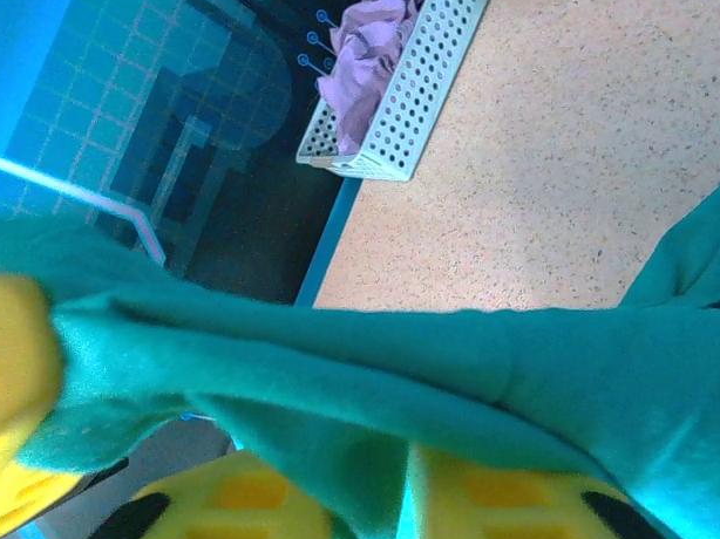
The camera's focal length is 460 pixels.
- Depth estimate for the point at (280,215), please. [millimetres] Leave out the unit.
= 707
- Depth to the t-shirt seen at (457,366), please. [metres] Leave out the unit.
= 0.073
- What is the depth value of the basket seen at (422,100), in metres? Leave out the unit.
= 0.555
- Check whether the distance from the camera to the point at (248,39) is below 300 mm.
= nope
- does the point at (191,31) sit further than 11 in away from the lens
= yep
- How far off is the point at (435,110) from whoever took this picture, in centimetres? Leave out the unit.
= 56.9
